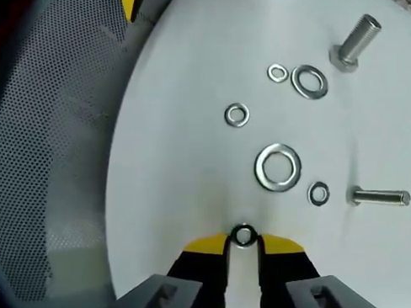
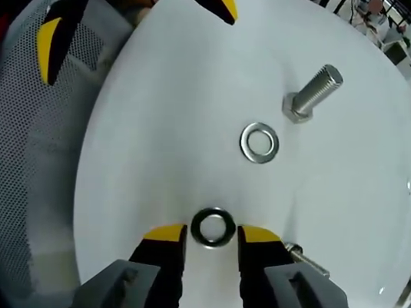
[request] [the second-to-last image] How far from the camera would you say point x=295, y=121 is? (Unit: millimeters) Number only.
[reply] 124
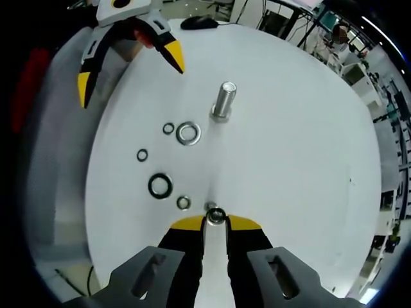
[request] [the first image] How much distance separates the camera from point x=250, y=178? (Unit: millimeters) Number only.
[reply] 124
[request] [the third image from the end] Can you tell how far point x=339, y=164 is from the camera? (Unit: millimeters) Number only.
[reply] 112
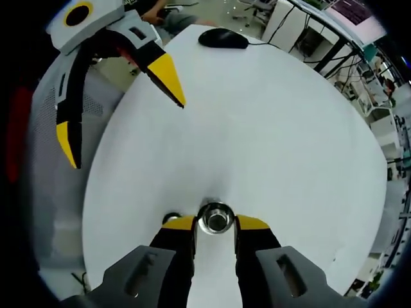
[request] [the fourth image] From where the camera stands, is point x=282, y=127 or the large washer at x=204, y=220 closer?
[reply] large washer at x=204, y=220
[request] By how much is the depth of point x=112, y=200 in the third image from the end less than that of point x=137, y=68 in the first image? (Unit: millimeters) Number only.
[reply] 35
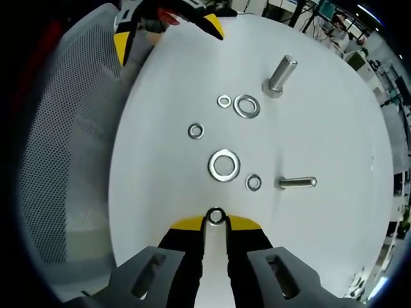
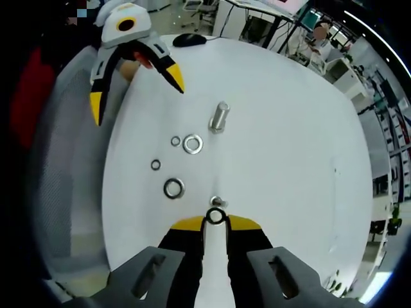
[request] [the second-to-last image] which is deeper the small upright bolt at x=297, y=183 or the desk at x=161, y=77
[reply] desk
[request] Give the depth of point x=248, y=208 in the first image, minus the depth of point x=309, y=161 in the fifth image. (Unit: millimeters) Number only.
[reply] -32
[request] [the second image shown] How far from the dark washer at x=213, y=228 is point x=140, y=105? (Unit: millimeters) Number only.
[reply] 128
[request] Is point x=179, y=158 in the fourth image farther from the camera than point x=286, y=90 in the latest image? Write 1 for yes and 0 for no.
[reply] 0
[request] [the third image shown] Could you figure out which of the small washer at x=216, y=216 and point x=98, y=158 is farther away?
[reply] point x=98, y=158
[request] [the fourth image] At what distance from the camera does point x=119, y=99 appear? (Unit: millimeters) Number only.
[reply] 190
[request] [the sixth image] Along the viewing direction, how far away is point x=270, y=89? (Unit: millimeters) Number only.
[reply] 308
